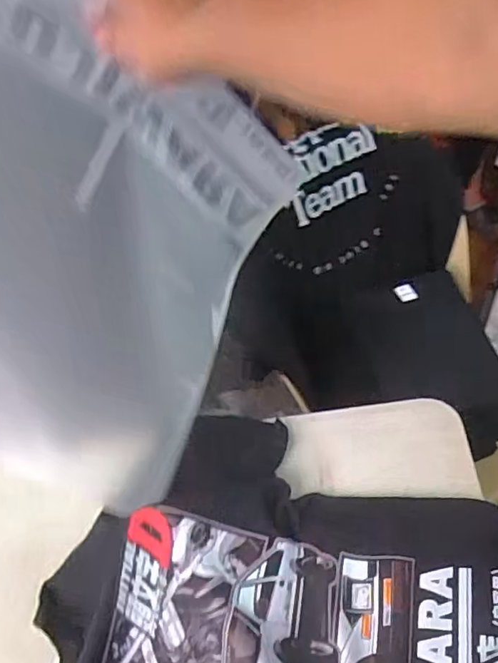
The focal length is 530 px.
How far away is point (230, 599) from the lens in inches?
18.63

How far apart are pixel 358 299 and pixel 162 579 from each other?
61.1cm

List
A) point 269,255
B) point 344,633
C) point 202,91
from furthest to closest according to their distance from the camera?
1. point 269,255
2. point 202,91
3. point 344,633

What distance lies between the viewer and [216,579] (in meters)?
0.480

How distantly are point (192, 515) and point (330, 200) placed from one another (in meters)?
0.606

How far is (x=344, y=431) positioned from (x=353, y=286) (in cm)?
40.7

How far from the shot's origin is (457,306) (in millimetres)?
946

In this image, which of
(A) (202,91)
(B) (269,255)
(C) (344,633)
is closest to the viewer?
(C) (344,633)

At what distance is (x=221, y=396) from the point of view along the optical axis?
67.52 inches

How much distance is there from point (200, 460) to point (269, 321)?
373 millimetres

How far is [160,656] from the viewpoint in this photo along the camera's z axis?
46.0 centimetres

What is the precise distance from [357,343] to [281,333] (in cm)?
13.3

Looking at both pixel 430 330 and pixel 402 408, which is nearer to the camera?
pixel 402 408

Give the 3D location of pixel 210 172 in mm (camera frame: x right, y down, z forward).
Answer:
(-25, -138, 626)

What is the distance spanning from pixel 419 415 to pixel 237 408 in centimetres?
113.6

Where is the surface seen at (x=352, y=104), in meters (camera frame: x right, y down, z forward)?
(0.074, -0.134, 0.401)

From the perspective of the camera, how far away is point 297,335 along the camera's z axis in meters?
0.935

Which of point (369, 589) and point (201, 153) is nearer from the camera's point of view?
point (369, 589)

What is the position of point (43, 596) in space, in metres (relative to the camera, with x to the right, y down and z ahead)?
(-0.201, 0.262, 0.524)

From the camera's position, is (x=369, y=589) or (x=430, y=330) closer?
(x=369, y=589)

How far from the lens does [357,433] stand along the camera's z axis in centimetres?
62.9

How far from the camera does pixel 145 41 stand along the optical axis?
52.4 cm

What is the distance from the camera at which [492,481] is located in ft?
3.155
